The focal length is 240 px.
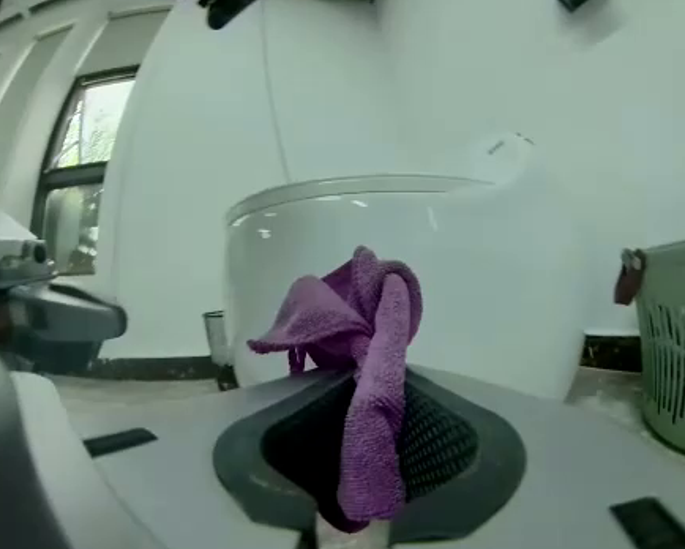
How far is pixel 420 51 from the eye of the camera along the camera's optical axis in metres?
0.925

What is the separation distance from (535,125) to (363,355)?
0.860 meters

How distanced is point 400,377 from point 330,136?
1.273m

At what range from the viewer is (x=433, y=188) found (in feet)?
0.725

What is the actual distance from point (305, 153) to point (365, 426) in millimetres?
1195

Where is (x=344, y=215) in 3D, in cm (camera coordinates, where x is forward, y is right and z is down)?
(22.2, 0.2, -5.6)

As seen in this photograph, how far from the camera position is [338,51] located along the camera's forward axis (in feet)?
3.817

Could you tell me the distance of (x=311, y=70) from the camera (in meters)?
1.106

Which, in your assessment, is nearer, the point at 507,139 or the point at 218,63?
the point at 507,139

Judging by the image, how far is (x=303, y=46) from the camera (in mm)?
1100

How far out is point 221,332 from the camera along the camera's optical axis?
0.754m

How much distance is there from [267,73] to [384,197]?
139.3cm

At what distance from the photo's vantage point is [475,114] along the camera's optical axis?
72.2 cm

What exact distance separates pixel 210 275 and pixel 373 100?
1301mm

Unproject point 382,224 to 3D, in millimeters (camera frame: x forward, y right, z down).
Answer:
(223, 39, -48)

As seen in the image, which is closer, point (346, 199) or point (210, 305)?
point (346, 199)

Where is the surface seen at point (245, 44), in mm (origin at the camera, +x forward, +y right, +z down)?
(1002, -627, -1325)

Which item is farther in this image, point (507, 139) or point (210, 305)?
point (210, 305)

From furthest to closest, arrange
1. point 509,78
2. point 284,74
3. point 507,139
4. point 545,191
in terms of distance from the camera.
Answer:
point 284,74, point 509,78, point 507,139, point 545,191

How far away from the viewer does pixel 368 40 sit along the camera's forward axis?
123.9cm

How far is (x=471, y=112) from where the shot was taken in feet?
2.427

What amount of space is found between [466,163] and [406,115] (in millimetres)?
978

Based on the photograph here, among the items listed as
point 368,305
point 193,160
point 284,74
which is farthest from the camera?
point 284,74
